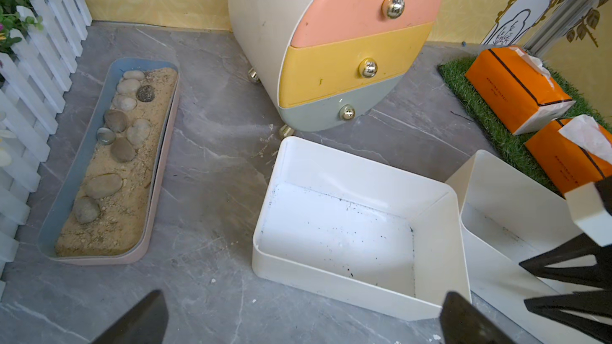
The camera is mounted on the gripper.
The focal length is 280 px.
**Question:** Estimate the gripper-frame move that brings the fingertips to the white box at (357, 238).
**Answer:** Right: 3.0 inches / down: 7.1 inches / forward: 8.6 inches.

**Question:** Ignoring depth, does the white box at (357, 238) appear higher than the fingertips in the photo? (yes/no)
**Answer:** Yes.

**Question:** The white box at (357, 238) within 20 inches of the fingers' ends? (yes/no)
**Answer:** Yes.

